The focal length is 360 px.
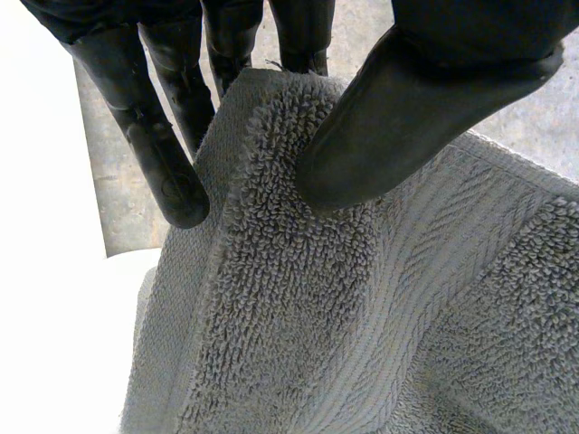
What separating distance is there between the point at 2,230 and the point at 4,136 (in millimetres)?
110

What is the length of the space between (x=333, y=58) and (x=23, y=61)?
1.513 ft

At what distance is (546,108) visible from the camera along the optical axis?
0.700m

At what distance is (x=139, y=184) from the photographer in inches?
24.67

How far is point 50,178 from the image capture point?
48.5cm

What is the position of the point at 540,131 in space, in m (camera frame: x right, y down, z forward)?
(0.503, -0.178, 0.707)

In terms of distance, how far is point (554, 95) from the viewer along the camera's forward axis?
0.698m

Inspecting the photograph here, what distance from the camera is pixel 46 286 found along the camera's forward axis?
458 mm

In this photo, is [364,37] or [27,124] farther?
[364,37]

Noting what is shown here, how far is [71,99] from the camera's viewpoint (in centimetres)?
55.9

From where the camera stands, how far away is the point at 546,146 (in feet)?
2.346

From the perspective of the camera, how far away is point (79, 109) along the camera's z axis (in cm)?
57.9

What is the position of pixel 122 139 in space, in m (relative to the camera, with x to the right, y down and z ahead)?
(-0.289, -0.139, 0.609)

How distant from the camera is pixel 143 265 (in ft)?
1.884

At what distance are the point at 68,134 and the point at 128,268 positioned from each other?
0.740 feet

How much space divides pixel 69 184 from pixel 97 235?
110 millimetres

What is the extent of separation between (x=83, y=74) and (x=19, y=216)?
0.284 m

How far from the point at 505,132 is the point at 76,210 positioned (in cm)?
78.8

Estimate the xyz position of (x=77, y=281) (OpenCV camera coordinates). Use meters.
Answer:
(-0.312, 0.090, 0.516)

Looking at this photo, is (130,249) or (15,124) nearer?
(15,124)
